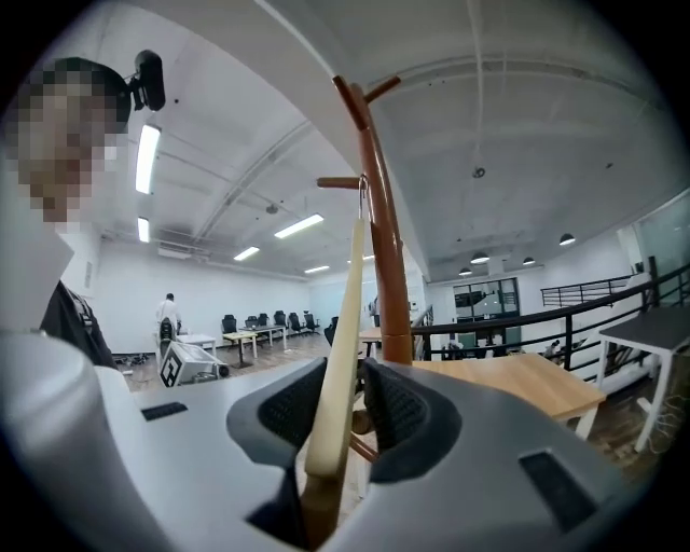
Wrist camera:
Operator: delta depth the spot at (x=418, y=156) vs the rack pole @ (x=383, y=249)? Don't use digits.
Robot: one hundred ninety-five centimetres
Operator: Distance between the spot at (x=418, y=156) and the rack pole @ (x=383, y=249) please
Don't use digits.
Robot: two hundred ninety-four centimetres
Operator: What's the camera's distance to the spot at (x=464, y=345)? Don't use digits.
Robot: six hundred sixty-one centimetres
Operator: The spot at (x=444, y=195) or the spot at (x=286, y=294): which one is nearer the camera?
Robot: the spot at (x=444, y=195)
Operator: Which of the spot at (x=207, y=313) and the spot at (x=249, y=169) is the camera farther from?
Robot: the spot at (x=207, y=313)
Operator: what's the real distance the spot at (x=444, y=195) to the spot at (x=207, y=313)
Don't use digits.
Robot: seven hundred eighteen centimetres
